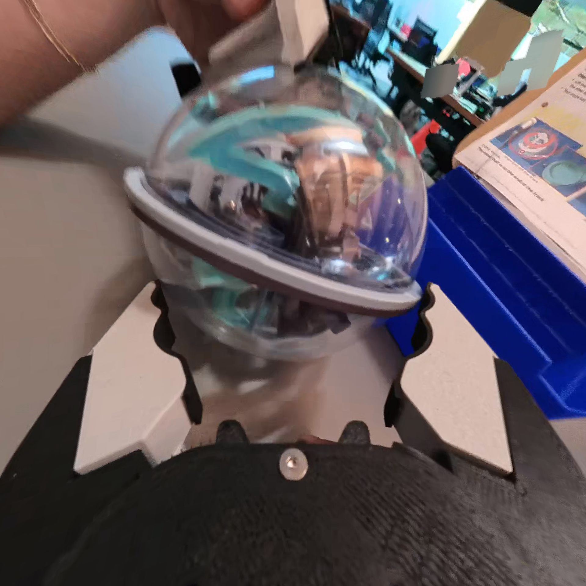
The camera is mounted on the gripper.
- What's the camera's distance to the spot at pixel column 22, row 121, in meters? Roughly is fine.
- 0.22 m
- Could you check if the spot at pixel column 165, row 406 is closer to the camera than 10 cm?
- Yes
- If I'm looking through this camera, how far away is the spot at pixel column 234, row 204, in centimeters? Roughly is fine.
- 9 cm
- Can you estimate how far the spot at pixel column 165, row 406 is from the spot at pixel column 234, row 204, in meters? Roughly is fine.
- 0.07 m
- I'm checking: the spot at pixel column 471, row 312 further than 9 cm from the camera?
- Yes
